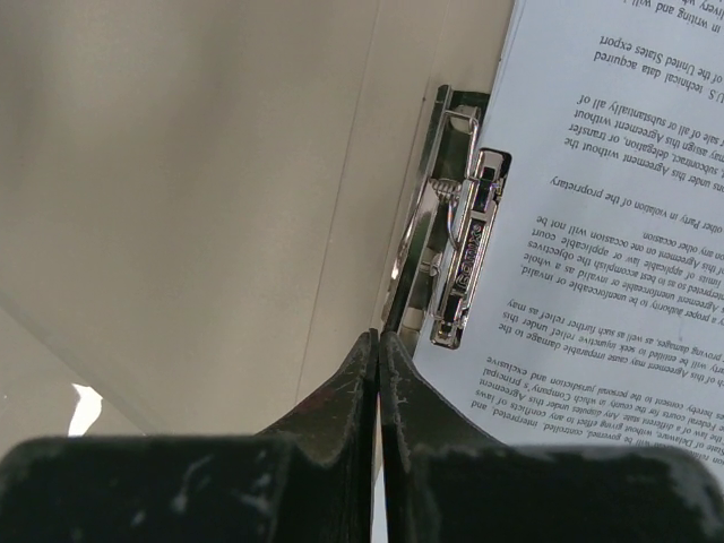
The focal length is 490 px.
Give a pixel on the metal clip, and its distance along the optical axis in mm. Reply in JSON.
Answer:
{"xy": [462, 260], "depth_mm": 165}

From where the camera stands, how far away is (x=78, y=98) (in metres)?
0.163

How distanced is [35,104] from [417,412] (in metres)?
0.162

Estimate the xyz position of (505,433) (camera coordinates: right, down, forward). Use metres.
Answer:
(0.055, 0.062, 0.181)

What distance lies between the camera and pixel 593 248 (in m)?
0.161

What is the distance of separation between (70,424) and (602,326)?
0.205 metres

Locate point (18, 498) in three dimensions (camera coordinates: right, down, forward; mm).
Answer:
(-22, 14, 32)

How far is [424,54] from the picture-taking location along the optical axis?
152 millimetres

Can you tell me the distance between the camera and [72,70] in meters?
0.161

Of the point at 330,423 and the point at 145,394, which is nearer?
the point at 330,423

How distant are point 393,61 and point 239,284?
0.300 ft

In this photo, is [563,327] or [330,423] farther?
[563,327]

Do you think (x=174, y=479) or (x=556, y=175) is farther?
(x=556, y=175)

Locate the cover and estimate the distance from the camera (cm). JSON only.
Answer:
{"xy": [139, 171], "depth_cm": 16.8}

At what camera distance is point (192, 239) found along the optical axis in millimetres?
172

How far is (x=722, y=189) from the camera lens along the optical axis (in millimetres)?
154

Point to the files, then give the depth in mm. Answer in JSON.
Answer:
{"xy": [705, 171], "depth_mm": 153}

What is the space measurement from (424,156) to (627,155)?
6.7 cm

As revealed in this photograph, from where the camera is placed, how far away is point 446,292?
169mm

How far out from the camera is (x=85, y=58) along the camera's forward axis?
0.160 m
